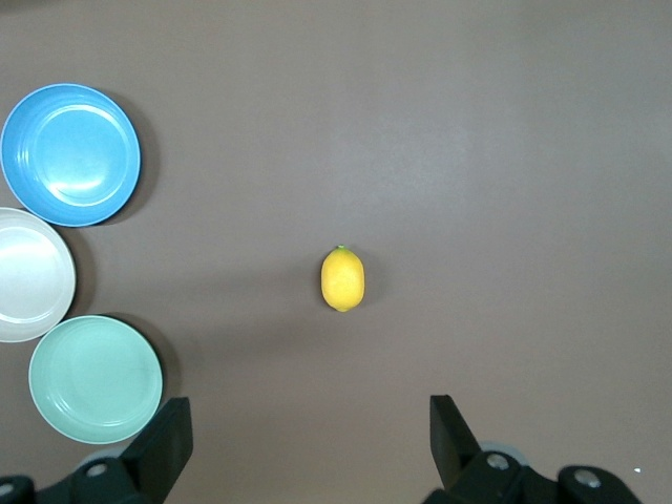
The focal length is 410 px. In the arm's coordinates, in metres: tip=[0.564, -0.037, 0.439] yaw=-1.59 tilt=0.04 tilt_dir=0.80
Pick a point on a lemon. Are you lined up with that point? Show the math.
Lemon: at (341, 267)
Spot straight below the gripper: (337, 273)
Gap right in the image ≈ 0.006 m
Gap up in the image ≈ 0.008 m
Image right, in the arm's axes = (cos(yaw), sin(yaw)) = (cos(-1.59), sin(-1.59)) = (-0.019, -1.000)
Image up, in the arm's axes = (-sin(yaw), cos(yaw)) = (1.000, -0.019)
Move = gap right × image right + gap up × image up = 0.006 × (-0.019, -1.000) + 0.008 × (1.000, -0.019) = (0.008, -0.006) m
Goal = tip + move = (0.564, -0.037) + (0.008, -0.006) = (0.572, -0.043) m
Length of the move = √(0.008² + (-0.006)²) = 0.010 m
Lined up (within 0.02 m)? 0.010 < 0.02, so yes
